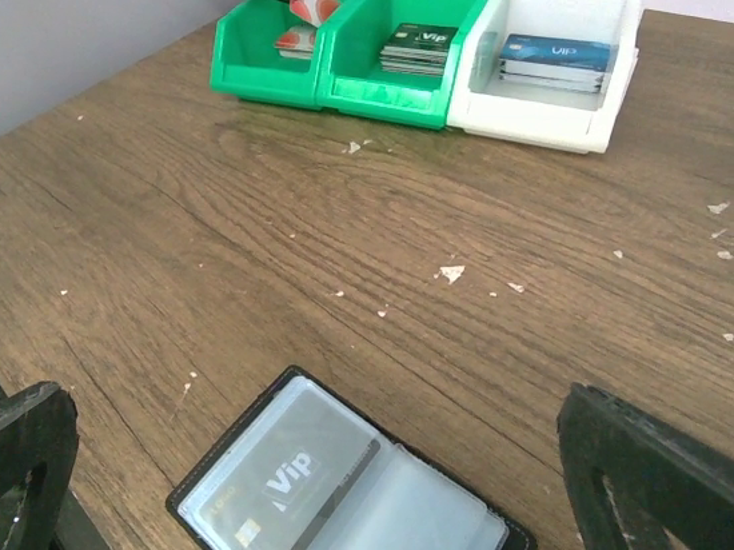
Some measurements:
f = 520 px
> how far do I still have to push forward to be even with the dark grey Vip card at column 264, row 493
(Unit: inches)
approximately 4 in
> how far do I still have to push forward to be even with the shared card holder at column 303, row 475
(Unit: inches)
approximately 5 in
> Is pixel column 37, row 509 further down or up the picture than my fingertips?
down
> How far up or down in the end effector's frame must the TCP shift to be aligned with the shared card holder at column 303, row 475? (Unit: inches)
6 in down
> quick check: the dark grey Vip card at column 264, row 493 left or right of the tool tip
left
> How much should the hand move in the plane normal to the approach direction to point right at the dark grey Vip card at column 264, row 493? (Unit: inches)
1 in left, 6 in down
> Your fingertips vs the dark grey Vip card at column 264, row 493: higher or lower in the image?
higher
